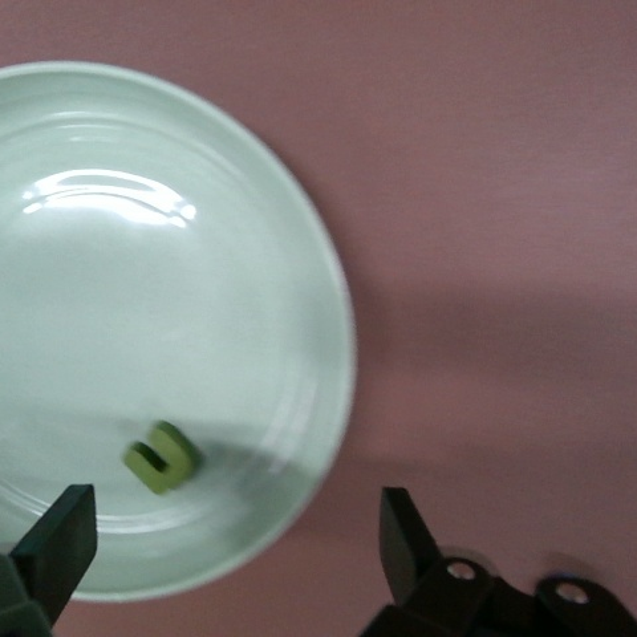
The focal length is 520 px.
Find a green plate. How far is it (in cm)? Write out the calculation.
Position in the image: (84, 262)
Endpoints: (97, 65), (97, 599)
Apparent span = 599 - 65 = 534 px
True span ≈ 19.8 cm
Depth = focal length · true span / apparent span = 520 · 19.8 / 534 = 19.3 cm
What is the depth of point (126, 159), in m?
0.19
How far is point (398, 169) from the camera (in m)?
0.19
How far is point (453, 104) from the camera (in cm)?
18.7
